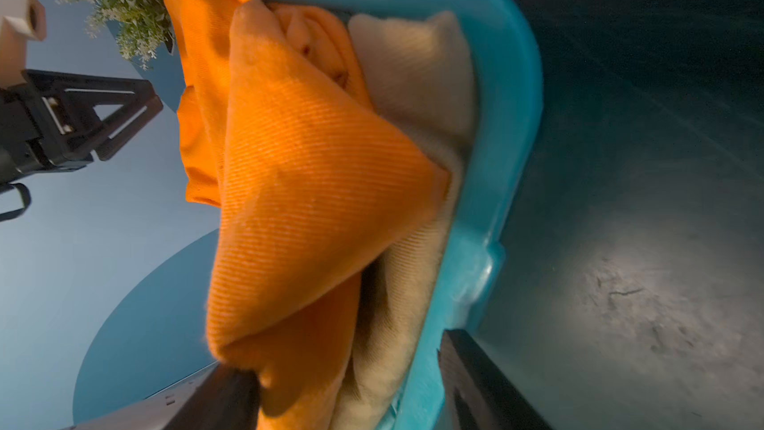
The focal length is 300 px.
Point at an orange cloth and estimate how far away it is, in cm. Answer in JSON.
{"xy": [320, 183], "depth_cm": 8.0}
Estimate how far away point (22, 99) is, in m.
0.228
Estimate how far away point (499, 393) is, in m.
0.067
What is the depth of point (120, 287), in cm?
58.4
